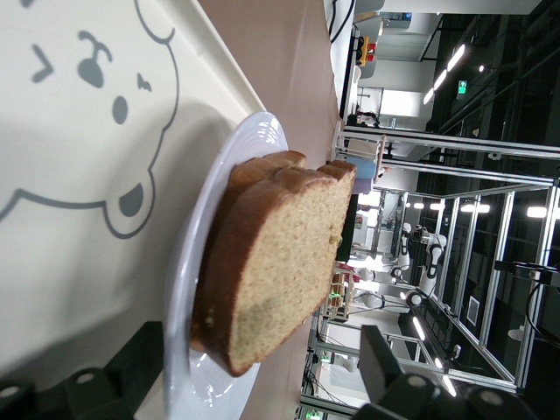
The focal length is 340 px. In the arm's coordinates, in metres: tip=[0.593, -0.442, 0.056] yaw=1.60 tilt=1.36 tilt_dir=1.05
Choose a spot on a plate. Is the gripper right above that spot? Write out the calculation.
Plate: at (197, 262)
Spot straight below the gripper: (244, 338)
Offset right in the image ≈ 0.000 m
Offset up in the image ≈ 0.047 m
Image right, in the arm's axes = (cos(yaw), sin(yaw)) = (cos(1.60), sin(1.60)) = (-0.029, 1.000)
Image up, in the arm's axes = (-sin(yaw), cos(yaw)) = (-1.000, -0.029)
Move = offset right × image right + offset up × image up = 0.000 × (-0.029, 1.000) + 0.047 × (-1.000, -0.029) = (-0.047, -0.001) m
Target = tip + move = (0.593, -0.442) + (-0.047, -0.001) = (0.546, -0.443) m
Length of the move = √((-0.047)² + (-0.001)²) = 0.047 m
Lined up (within 0.02 m)? 0.047 ≥ 0.02, so no
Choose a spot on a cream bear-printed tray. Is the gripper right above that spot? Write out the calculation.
Cream bear-printed tray: at (70, 175)
Spot straight below the gripper: (244, 338)
Offset right in the image ≈ -0.010 m
Offset up in the image ≈ 0.091 m
Image right, in the arm's axes = (cos(yaw), sin(yaw)) = (cos(1.60), sin(1.60)) = (-0.029, 1.000)
Image up, in the arm's axes = (-sin(yaw), cos(yaw)) = (-1.000, -0.029)
Move = offset right × image right + offset up × image up = -0.010 × (-0.029, 1.000) + 0.091 × (-1.000, -0.029) = (-0.091, -0.013) m
Target = tip + move = (0.593, -0.442) + (-0.091, -0.013) = (0.502, -0.455) m
Length of the move = √((-0.091)² + (-0.013)²) = 0.092 m
Lined up (within 0.02 m)? 0.092 ≥ 0.02, so no
